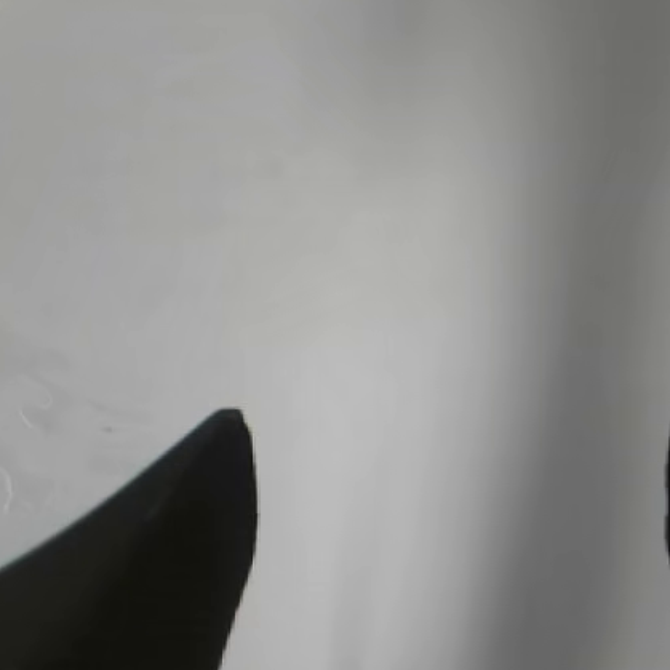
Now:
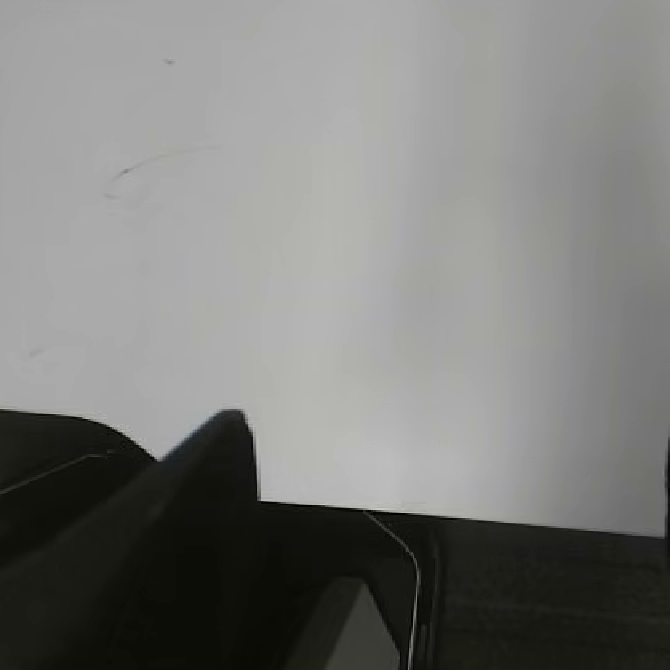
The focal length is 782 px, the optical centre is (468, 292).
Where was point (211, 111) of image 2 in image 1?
hidden
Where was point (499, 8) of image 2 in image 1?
[455, 365]
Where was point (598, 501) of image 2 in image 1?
out of view
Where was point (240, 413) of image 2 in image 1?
on the gripper
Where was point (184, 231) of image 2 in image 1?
hidden
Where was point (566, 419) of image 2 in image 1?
out of view
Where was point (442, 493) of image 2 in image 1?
out of view
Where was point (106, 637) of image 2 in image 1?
on the gripper
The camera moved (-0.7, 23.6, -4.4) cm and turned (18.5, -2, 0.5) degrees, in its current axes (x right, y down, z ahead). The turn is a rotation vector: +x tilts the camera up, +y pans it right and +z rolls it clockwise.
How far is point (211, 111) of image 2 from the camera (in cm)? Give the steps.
Same point in image 1: hidden, so can't triangulate
Estimated depth ≈ 31.5 cm
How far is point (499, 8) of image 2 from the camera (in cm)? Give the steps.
Same point in image 1: (455, 365)
Lens distortion: small
Corrected for the turn = (455, 365) rotated by (-18.5, 2, -0.5) degrees = (484, 637)
Shift in y = 637 − 8 = 629 px
Pixels from centre = 637 − 292 = 345 px
Depth = (focal length × move down − pixels from centre × move ahead) / shift = (782 × 23.6 − 345 × (-4.4)) / 629 = (18455.2 − (-1518)) / 629 = 19973.2 / 629 = 31.8 cm
